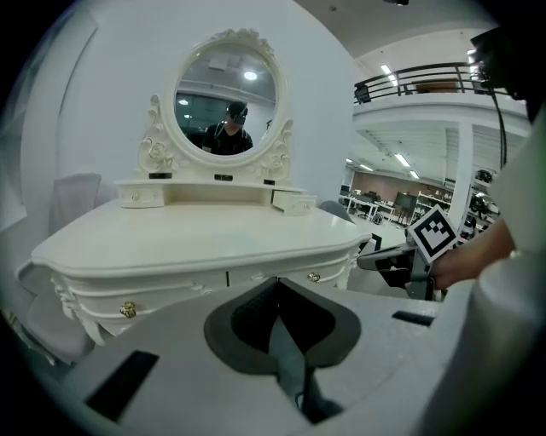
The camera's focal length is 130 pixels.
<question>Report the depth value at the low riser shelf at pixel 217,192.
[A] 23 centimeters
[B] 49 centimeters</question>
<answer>[B]</answer>
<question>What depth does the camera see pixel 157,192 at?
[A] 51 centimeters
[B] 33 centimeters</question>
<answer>[B]</answer>
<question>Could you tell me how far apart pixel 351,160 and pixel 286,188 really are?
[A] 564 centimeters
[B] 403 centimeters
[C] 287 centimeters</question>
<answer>[A]</answer>
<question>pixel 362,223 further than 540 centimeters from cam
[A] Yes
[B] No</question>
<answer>[B]</answer>
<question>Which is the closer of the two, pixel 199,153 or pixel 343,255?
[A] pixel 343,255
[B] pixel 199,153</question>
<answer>[A]</answer>
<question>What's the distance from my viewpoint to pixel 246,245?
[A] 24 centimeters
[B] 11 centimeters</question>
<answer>[A]</answer>
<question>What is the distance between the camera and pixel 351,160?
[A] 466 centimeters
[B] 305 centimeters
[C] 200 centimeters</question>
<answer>[A]</answer>
